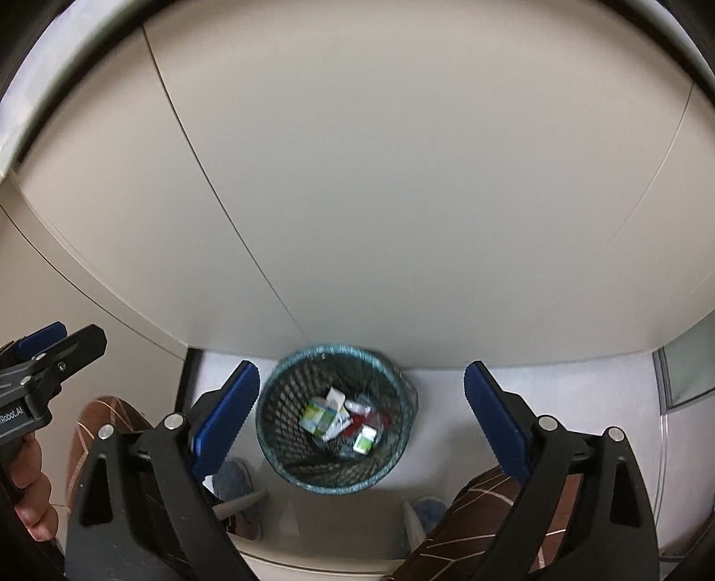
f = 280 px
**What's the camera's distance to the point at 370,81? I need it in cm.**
12.1 centimeters

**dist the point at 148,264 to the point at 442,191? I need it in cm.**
39.2 centimeters

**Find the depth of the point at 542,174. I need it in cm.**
15.5 centimeters

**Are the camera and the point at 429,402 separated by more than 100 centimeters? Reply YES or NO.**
NO

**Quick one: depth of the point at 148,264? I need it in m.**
0.309 meters

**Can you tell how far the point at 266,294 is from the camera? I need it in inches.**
14.1 inches

